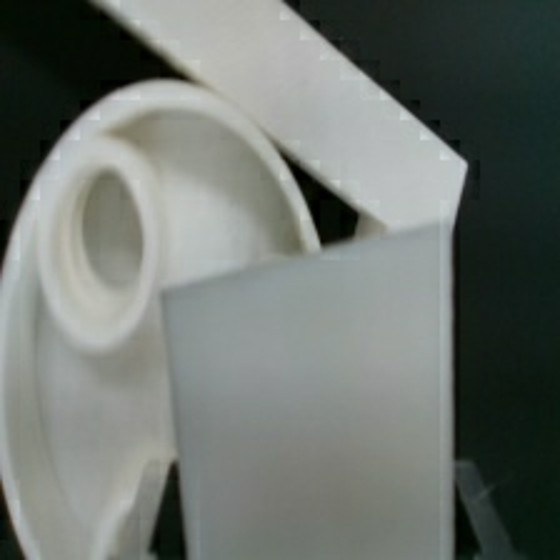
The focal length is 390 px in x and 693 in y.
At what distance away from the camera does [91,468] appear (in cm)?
13.7

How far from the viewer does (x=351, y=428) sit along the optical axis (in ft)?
0.22

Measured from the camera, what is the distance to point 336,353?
65mm

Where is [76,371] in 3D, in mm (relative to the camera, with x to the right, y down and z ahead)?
(-69, 18, 132)

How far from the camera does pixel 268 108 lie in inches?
4.55

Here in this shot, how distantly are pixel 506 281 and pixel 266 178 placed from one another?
0.10 meters

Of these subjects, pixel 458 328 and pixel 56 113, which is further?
pixel 458 328

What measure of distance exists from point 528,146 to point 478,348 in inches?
1.95

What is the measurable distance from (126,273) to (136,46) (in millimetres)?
44

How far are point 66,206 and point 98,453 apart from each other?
0.166 feet

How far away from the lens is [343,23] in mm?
145

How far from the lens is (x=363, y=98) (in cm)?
11.9

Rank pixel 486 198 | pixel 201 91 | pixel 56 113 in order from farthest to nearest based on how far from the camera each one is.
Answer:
pixel 486 198 > pixel 56 113 > pixel 201 91

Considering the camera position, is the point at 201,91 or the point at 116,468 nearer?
the point at 201,91

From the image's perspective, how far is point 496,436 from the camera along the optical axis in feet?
0.55

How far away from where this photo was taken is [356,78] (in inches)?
4.64

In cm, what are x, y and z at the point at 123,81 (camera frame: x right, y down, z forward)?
(-5.5, -3.8, 13.7)
